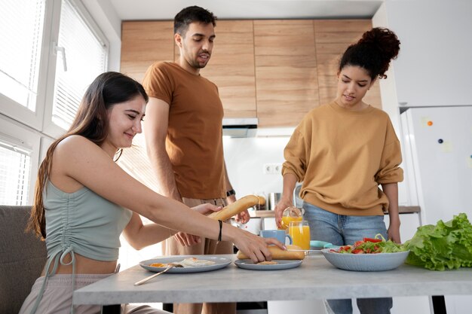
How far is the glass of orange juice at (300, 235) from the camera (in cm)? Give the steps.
Endpoints: (302, 220), (302, 249)
Physical span ≈ 8.9 cm
Span in pixels = 249 − 220 = 29 px
Focal length ≈ 360 px
Distance from the camera = focal length × physical span ÷ span in pixels = 360 × 8.9 ÷ 29 = 110.5 cm
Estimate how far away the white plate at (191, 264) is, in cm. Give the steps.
Endpoints: (139, 264), (230, 264)
Physical span ≈ 20.4 cm
Span in pixels = 230 − 139 = 91 px
Distance from the camera = focal length × physical span ÷ span in pixels = 360 × 20.4 ÷ 91 = 80.7 cm
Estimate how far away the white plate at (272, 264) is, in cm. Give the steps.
Endpoints: (234, 264), (301, 265)
Physical span ≈ 14.1 cm
Span in pixels = √((301 − 234)² + (265 − 264)²) = 67 px
Distance from the camera = focal length × physical span ÷ span in pixels = 360 × 14.1 ÷ 67 = 75.8 cm
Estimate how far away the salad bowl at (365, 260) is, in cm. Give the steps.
Endpoints: (323, 255), (407, 257)
Physical span ≈ 16.5 cm
Span in pixels = √((407 − 323)² + (257 − 255)²) = 84 px
Distance from the camera = focal length × physical span ÷ span in pixels = 360 × 16.5 ÷ 84 = 70.7 cm
